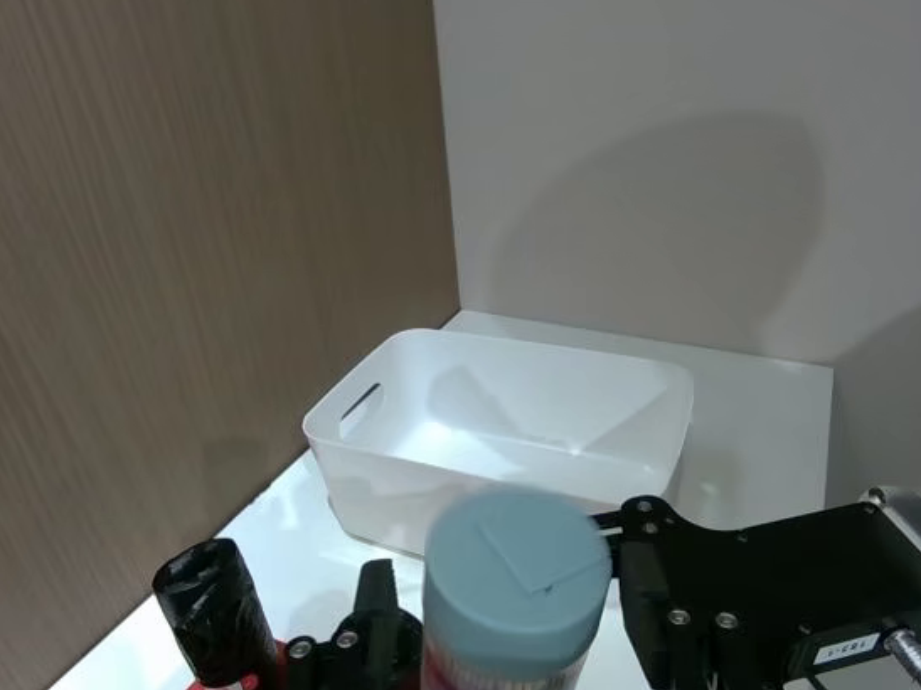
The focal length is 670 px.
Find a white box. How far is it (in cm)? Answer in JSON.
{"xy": [447, 414], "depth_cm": 71.0}
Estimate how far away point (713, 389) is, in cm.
74.9
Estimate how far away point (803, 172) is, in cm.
68.0
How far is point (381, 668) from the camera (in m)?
0.160
